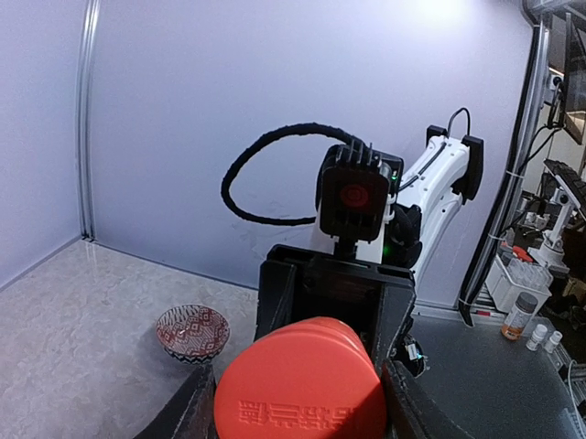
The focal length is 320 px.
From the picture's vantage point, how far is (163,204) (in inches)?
29.40

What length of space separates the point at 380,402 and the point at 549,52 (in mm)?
754

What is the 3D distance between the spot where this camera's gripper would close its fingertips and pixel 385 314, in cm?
8.5

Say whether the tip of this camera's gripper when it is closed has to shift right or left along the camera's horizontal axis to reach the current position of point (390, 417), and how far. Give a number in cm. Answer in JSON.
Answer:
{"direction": "right", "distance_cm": 2.6}

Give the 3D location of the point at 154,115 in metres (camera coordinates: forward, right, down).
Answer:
(0.671, -0.321, -0.240)

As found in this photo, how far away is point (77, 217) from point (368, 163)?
87.8cm

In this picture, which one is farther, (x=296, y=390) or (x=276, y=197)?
(x=276, y=197)

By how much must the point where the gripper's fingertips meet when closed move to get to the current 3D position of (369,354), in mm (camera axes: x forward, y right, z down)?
(54, 36, 16)

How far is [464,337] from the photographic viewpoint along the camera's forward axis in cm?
60.9

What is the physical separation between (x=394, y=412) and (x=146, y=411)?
1.399 feet

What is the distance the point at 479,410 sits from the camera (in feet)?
1.389

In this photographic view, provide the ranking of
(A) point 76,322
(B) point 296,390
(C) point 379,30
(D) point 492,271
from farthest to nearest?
(D) point 492,271 > (C) point 379,30 > (A) point 76,322 > (B) point 296,390

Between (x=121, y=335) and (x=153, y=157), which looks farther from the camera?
(x=153, y=157)

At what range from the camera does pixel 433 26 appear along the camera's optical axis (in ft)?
1.701

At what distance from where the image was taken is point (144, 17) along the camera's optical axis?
590 mm

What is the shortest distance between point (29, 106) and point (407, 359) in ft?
3.064

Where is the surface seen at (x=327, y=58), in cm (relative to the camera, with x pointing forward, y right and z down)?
(57.8, 6.5, -31.7)

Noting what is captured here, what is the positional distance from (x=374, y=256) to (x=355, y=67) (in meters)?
0.491

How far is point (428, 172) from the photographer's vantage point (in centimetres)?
37.7

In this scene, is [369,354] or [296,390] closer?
[296,390]

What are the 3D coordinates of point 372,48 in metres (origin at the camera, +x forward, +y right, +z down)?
(0.558, 0.152, -0.333)

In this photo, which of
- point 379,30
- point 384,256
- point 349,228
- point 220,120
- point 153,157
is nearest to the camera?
point 349,228

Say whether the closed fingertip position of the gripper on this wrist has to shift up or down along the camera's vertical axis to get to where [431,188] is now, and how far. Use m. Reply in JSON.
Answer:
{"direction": "up", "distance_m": 0.088}

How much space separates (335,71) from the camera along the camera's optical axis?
1.920 ft

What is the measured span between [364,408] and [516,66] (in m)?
0.724

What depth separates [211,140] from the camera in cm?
67.2

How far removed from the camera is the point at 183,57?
614mm
